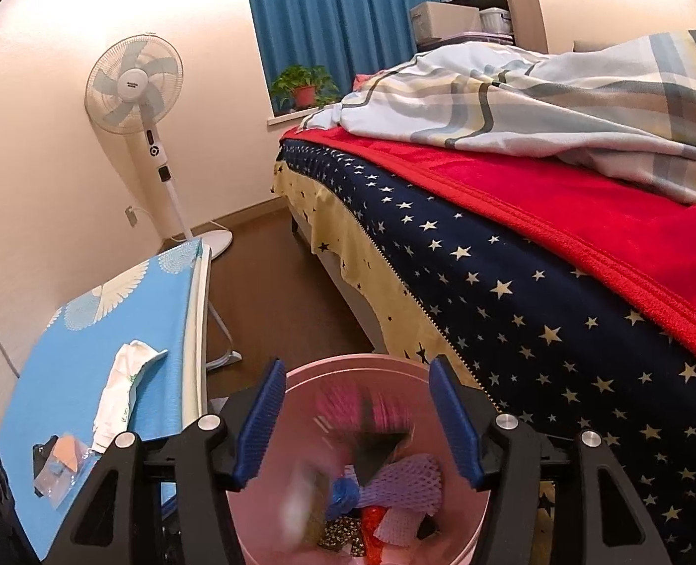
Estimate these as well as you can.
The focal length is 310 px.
Give the depth of the spot at (208, 425) relative to the camera. Tell me briefly.
That's 7.2 cm.
What is the distance between the fan at (133, 88) and the spot at (167, 190), measured point to point? Tell me briefly. If something is missing from the image, reply 'NOT_FOUND'.
Around 50.9 cm, point to point.
Please tell me the depth of the bed at (527, 245) as seen from the camera. Tell me briefly. If something is missing from the image, reply 'NOT_FOUND'.
Maybe 15.5 cm.
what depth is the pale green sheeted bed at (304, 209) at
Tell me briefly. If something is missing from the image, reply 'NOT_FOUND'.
NOT_FOUND
Check if the spot at (455, 326) is closer to camera than the spot at (204, 154). Return a boolean.
true
